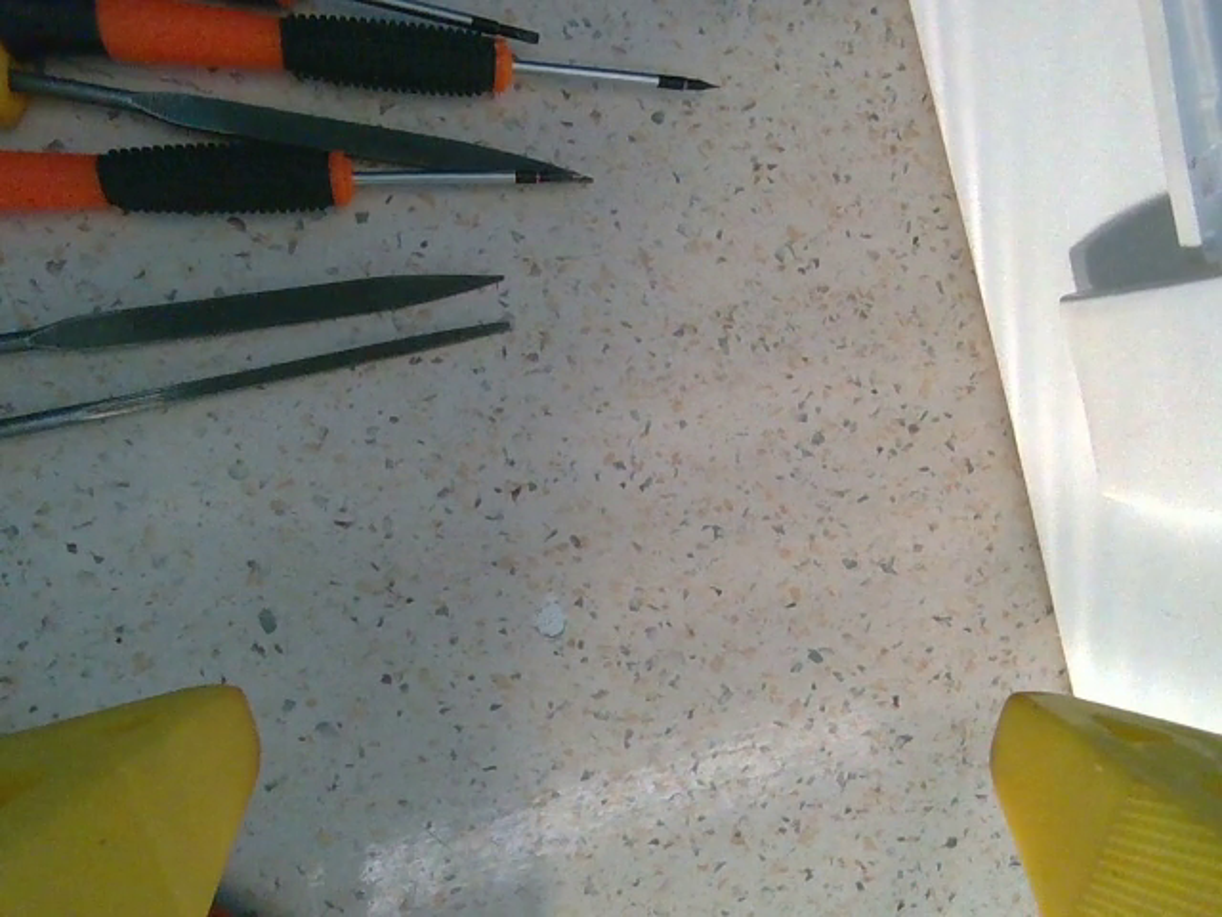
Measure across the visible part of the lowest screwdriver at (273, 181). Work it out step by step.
Physical span ≈ 1.3 cm
Endpoints: (273, 146), (273, 211)
Span in the image = 211 − 146 = 65 px
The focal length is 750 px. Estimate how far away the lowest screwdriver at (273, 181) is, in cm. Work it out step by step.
Depth = focal length × physical span ÷ span in the image = 750 × 1.3 ÷ 65 = 15.0 cm
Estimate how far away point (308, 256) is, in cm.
16.1
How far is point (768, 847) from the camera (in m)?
0.198
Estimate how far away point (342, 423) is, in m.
0.165
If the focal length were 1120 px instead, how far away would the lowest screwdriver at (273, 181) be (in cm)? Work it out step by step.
Depth = focal length × physical span ÷ span in the image = 1120 × 1.3 ÷ 65 = 22.4 cm
